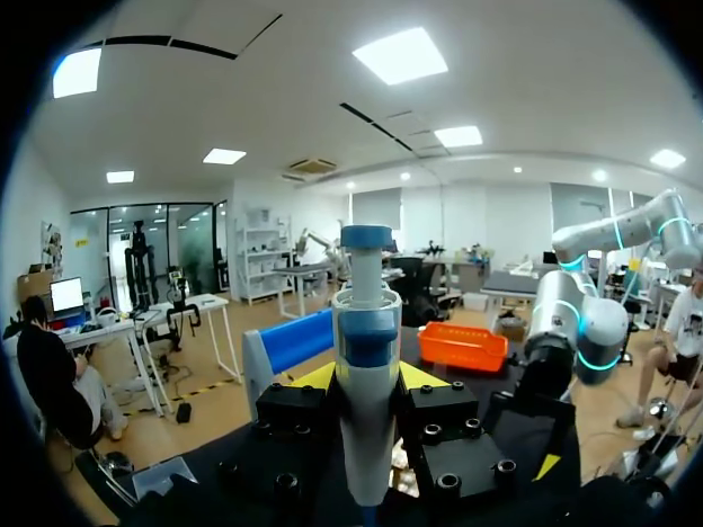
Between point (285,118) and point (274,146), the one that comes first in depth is point (285,118).
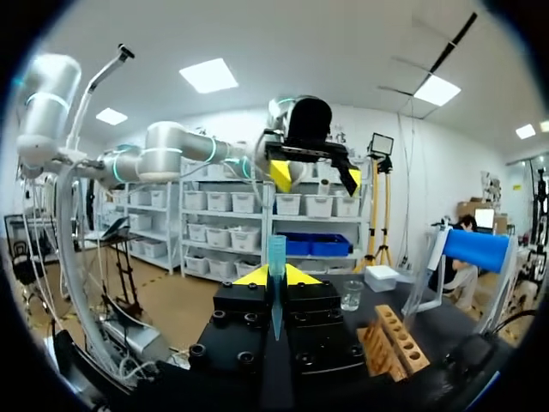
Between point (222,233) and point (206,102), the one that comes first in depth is point (222,233).
